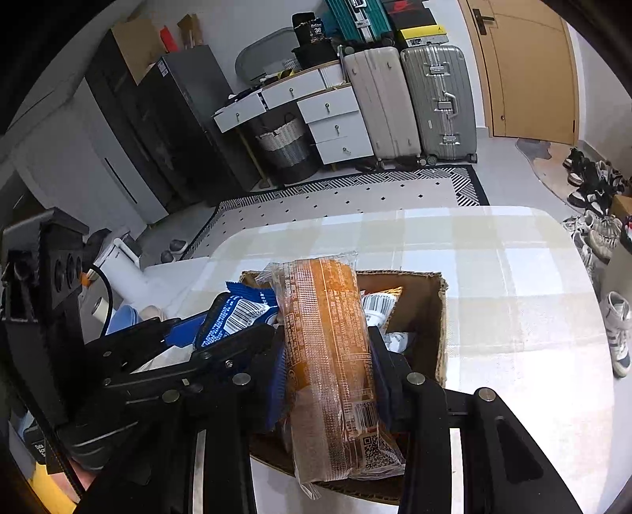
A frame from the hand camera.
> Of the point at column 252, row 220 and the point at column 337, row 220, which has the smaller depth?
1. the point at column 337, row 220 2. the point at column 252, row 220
1
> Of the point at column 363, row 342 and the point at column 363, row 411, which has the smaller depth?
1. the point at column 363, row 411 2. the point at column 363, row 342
1
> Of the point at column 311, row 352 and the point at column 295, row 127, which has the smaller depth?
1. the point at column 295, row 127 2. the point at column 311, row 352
2
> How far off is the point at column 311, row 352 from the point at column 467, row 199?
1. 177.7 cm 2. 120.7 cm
2
